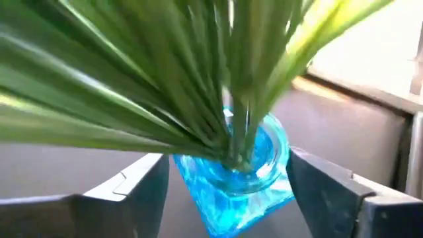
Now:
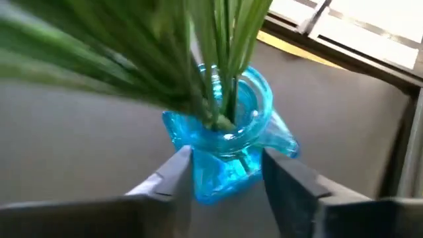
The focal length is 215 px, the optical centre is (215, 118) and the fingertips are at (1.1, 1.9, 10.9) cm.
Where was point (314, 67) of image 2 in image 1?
[312, 98]
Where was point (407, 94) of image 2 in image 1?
[401, 116]
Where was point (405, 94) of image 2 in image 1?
[400, 117]
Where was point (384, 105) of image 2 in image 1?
[380, 130]
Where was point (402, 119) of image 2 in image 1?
[399, 145]
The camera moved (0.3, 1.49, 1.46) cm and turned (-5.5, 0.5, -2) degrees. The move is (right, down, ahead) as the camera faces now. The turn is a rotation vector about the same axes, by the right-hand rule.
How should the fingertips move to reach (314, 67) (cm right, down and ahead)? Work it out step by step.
In image 1: (312, 98)
Lens distortion: small, but the parallax is too slight for a reliable depth
Depth: about 27.8 cm
Right of the camera = (x - centre x) * depth / focal length = (314 - 215) * 27.8 / 215 = 12.8 cm
Down from the camera = (y - centre y) * depth / focal length = (67 - 118) * 27.8 / 215 = -6.6 cm
Offset = (right, down, depth) - fingertips = (12.8, -6.6, 27.8) - (1.1, 1.9, 10.9) = (11.7, -8.5, 16.9) cm
Between the fingers? no
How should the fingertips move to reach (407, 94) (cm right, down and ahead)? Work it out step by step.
In image 1: (401, 116)
Lens distortion: small
With the camera's turn undone = (401, 116) rotated by (5.5, -0.5, 2) degrees = (399, 102)
Shift in x = 399 - 407 = -8 px, too small to triangulate
Depth: about 25.1 cm
Right of the camera: about 22.6 cm
Down from the camera: about -2.9 cm
Offset = (right, down, depth) - fingertips = (22.6, -2.9, 25.1) - (1.1, 1.9, 10.9) = (21.5, -4.8, 14.2) cm
Between the fingers? no
